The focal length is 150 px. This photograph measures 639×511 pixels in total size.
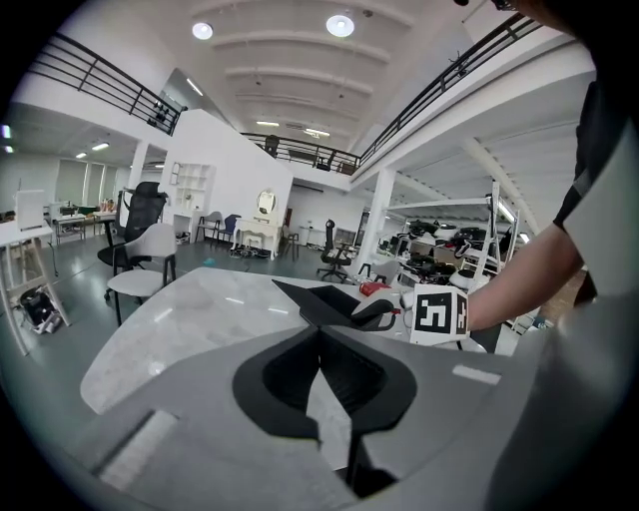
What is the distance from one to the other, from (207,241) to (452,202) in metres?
4.77

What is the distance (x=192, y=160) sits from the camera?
2909 millimetres

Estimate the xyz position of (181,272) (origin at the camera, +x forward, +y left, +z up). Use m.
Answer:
(1.745, 2.007, -0.317)

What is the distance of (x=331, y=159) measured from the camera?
5.04 meters

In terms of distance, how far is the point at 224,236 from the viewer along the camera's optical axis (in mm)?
3409

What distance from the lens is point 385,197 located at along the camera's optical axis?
2.66m

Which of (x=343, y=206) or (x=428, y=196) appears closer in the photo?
(x=428, y=196)

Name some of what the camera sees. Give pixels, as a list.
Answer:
- box (324, 299)

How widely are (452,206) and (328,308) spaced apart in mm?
1674

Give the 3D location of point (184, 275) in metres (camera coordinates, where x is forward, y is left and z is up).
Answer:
(0.465, 0.518, -0.095)

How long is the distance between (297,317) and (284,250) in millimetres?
4124

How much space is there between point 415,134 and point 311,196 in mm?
4137

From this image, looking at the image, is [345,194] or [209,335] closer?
[209,335]

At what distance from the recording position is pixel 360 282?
177.6 centimetres

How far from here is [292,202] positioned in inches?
211.02

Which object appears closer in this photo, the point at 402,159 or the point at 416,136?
the point at 416,136

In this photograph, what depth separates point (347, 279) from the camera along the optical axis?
313.0 cm

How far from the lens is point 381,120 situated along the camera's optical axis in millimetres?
3975
